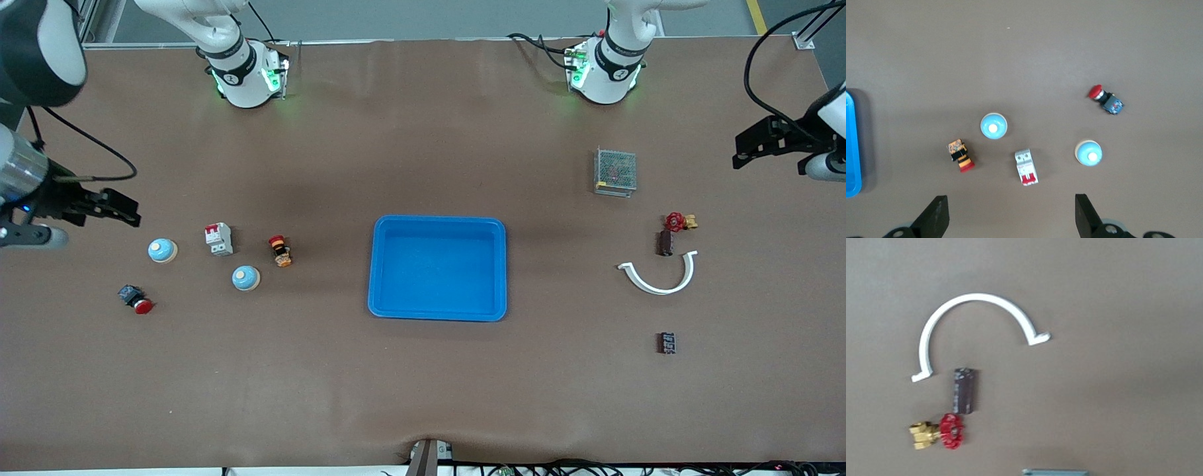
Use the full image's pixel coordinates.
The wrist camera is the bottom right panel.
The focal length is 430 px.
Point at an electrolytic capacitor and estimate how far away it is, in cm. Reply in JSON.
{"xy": [964, 390], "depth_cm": 59.9}
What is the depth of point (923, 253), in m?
0.58
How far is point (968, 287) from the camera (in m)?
0.59
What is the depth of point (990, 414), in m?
0.63
